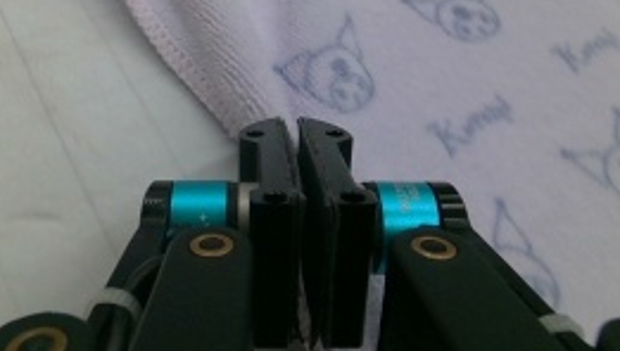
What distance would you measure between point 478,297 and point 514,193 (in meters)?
0.063

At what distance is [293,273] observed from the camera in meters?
0.080

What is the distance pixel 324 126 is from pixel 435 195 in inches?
0.97

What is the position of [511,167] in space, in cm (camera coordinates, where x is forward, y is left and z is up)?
(12.7, -4.6, 0.2)

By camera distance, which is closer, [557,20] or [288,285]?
[288,285]

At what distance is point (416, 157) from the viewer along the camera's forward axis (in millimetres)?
119

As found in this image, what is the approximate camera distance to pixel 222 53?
0.109 metres

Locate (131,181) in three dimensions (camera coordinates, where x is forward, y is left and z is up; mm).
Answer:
(108, 39, -1)

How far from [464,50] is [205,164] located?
86 millimetres

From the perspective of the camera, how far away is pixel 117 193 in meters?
0.106

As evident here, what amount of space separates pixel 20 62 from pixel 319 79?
7.2cm

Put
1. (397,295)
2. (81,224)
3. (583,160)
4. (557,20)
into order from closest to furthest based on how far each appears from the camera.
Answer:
(397,295) < (81,224) < (583,160) < (557,20)

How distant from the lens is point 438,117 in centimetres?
13.1

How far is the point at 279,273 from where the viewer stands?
0.079 meters

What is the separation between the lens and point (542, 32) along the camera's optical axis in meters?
0.173

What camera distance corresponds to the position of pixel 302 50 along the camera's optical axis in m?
0.129

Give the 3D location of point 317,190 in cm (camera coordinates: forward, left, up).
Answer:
(8.2, -0.1, -0.2)

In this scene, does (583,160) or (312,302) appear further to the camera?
(583,160)

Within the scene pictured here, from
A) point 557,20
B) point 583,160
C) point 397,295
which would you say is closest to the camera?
point 397,295

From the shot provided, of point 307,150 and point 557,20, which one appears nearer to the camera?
point 307,150

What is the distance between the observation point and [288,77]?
0.120 metres

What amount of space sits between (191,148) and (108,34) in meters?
0.040
